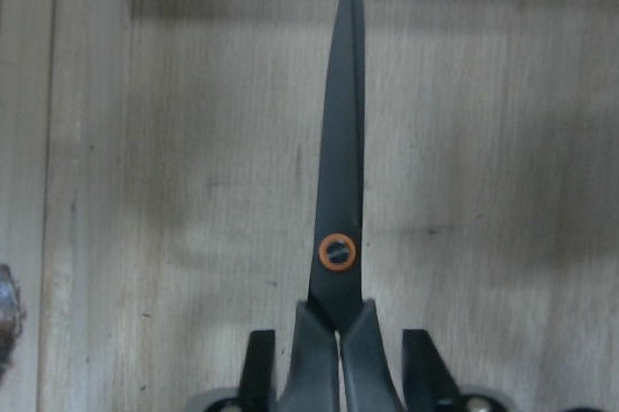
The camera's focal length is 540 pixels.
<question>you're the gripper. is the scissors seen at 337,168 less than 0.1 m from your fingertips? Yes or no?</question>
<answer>yes</answer>
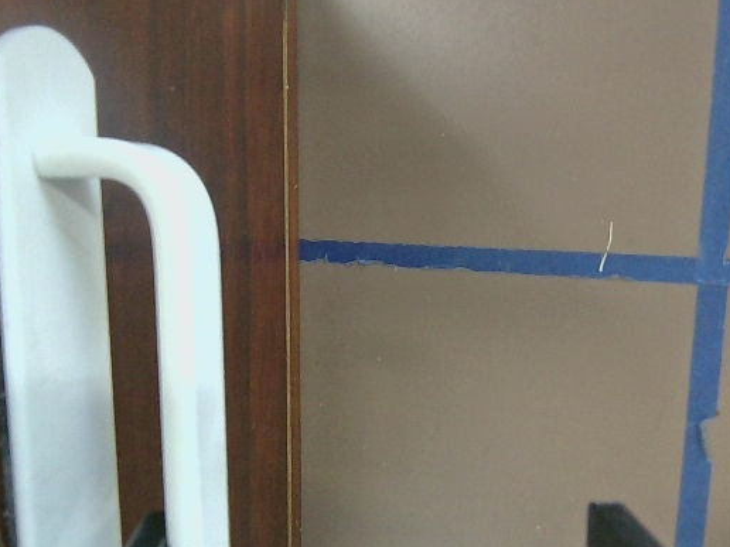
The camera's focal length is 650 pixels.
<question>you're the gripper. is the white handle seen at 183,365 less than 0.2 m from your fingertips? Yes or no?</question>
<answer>yes</answer>
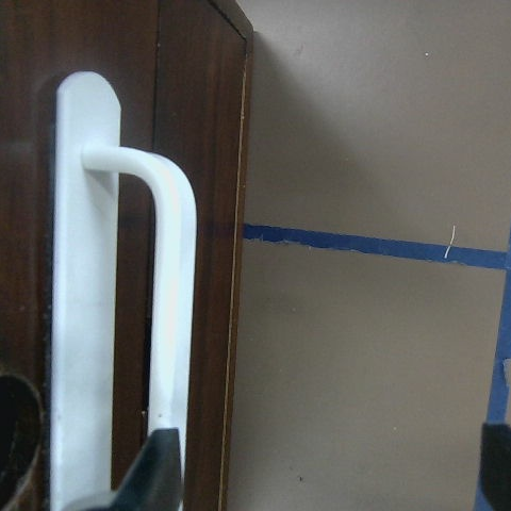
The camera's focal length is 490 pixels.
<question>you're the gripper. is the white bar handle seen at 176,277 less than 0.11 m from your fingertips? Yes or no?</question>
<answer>yes</answer>
